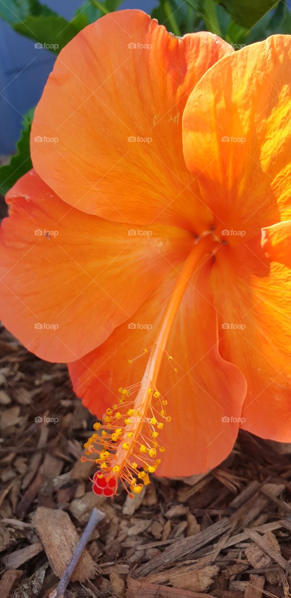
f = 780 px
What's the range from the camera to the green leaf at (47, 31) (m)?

0.287 m or so.

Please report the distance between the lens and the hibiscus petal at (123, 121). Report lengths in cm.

I'd say 22.9 cm.

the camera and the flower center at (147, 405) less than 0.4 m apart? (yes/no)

Yes

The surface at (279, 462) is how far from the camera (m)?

0.273 m.

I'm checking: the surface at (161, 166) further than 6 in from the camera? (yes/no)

Yes

